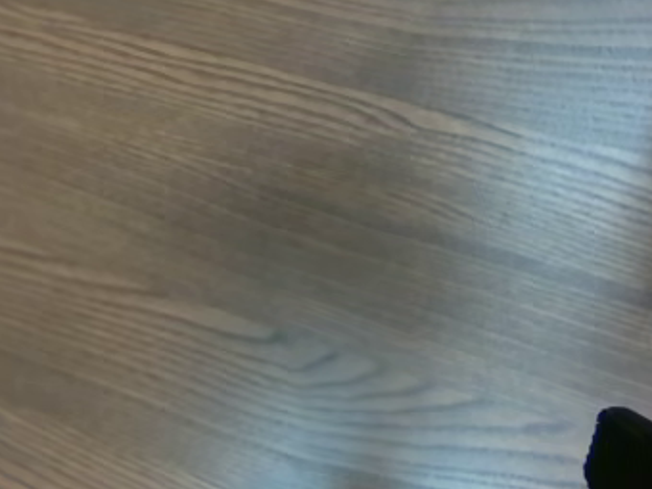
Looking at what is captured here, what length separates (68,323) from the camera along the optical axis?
438mm

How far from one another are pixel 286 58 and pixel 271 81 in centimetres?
1.7

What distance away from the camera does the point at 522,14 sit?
0.359m

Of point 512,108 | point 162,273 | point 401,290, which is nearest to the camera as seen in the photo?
point 512,108

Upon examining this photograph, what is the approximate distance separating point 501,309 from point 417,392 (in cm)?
7.4

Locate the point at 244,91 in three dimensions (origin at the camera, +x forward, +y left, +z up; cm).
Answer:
(39.4, 5.3, 9.9)

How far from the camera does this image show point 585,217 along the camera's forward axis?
0.369 m

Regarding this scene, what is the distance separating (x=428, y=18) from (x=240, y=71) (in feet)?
0.397

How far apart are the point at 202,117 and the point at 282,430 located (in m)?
0.214

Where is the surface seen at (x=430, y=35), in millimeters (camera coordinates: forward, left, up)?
(369, -62, 125)

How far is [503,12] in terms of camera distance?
1.183ft

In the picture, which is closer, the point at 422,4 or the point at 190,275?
the point at 422,4

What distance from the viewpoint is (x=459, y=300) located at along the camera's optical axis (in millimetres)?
389

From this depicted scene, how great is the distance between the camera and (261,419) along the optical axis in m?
0.422

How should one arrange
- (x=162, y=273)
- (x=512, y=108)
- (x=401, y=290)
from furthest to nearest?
(x=162, y=273)
(x=401, y=290)
(x=512, y=108)

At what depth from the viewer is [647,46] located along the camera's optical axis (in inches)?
13.80

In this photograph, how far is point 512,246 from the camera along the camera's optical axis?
1.243ft

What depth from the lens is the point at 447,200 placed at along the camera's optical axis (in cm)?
38.2

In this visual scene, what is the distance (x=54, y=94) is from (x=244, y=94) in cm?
13.8

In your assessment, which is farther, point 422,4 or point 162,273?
point 162,273

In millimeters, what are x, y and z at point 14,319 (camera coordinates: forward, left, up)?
(446, 229, -55)

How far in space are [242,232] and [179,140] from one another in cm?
7.4

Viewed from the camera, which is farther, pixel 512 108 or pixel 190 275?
pixel 190 275
